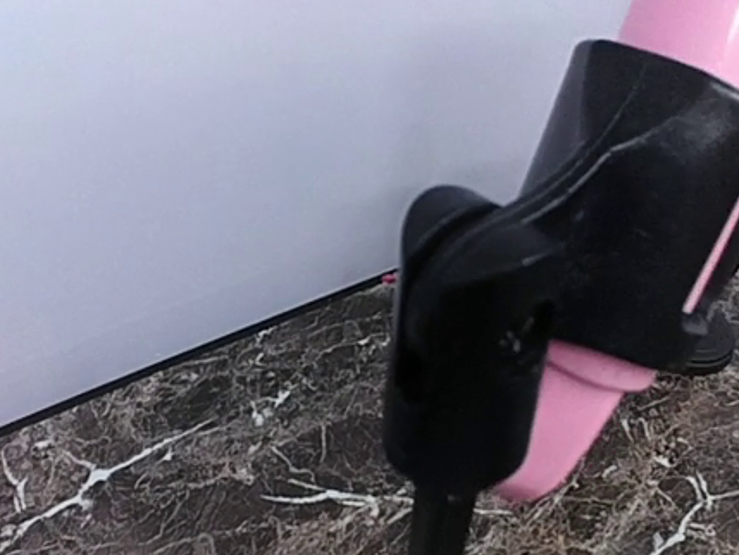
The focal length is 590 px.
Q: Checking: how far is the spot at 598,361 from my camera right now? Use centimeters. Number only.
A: 9.0
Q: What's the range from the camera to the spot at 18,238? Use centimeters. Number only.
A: 40.4
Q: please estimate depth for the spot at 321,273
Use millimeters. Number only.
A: 598
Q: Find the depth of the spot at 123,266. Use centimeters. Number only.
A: 46.9
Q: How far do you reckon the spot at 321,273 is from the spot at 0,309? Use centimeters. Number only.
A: 31.1
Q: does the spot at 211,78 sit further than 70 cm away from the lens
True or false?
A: False
